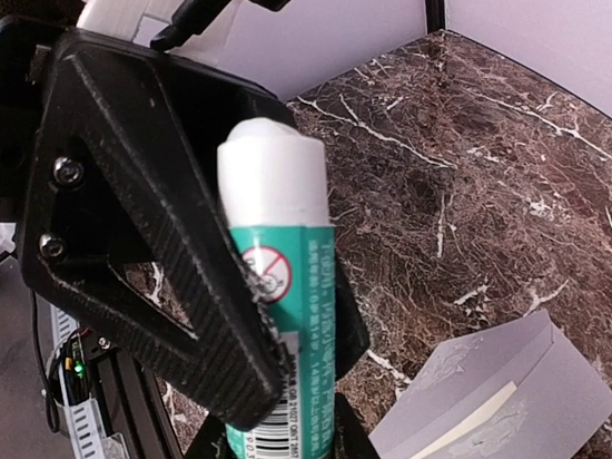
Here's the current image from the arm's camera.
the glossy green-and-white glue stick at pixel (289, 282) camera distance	7 cm
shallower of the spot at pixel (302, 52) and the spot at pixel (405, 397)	the spot at pixel (405, 397)
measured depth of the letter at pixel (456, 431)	28 cm
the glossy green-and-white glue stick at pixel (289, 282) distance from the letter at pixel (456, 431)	30 cm
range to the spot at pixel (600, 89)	45 cm
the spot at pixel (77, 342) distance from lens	40 cm
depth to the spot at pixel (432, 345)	33 cm
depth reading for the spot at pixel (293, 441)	7 cm
